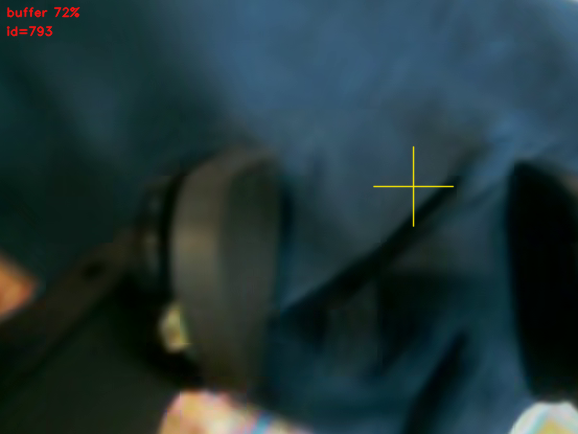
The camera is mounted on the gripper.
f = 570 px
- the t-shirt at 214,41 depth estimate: 6.1 in
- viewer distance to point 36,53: 6.3 in
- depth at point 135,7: 6.1 in
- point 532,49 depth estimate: 5.6 in
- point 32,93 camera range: 6.4 in
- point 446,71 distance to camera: 5.8 in
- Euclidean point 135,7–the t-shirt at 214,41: 0.8 in
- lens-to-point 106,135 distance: 6.4 in
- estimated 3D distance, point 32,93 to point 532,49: 5.2 in
